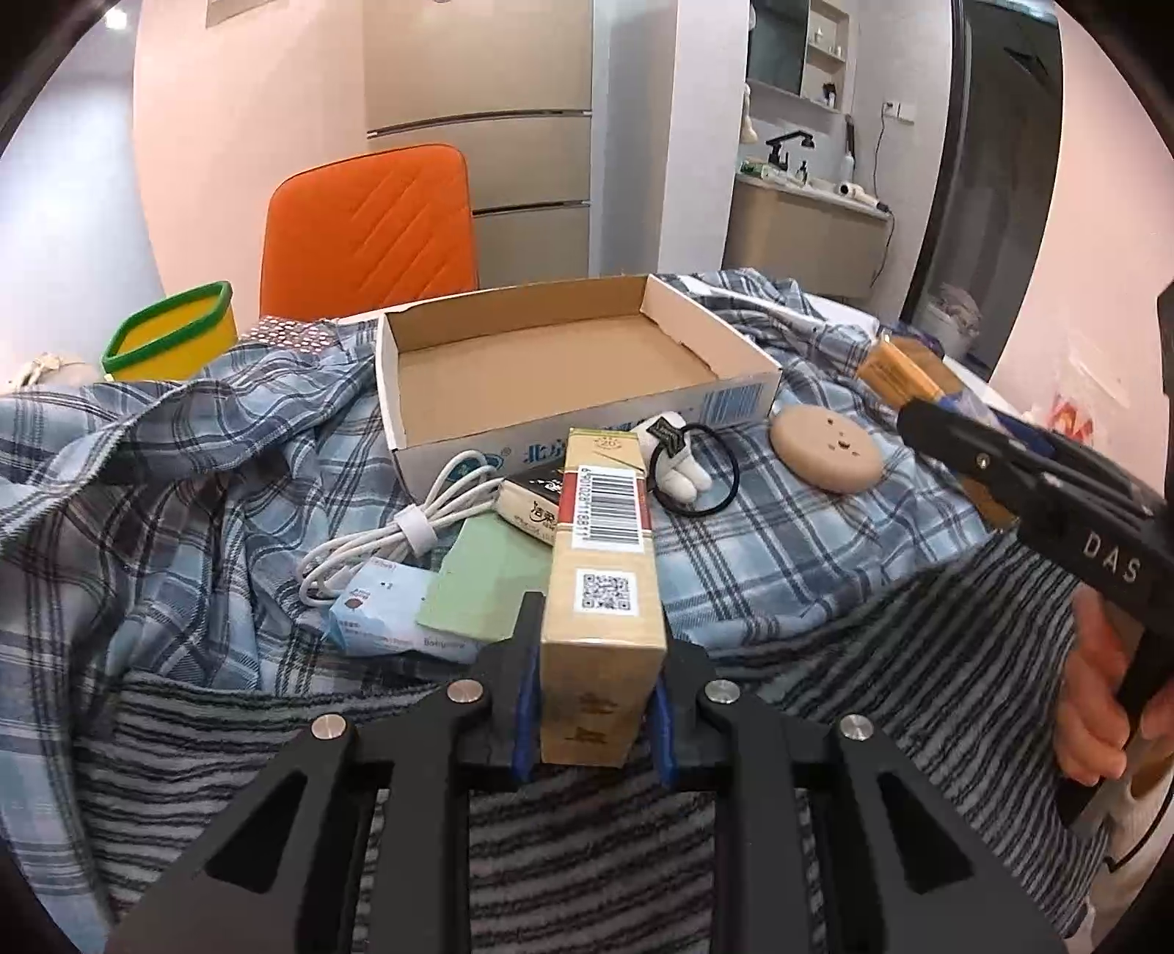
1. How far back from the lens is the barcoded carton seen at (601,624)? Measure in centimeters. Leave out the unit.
7.8
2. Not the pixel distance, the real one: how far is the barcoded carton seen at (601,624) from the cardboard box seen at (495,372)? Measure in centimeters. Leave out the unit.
26.9
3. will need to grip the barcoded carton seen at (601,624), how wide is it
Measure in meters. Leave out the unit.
0.021
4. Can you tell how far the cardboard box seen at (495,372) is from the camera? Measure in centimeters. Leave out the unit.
31.5
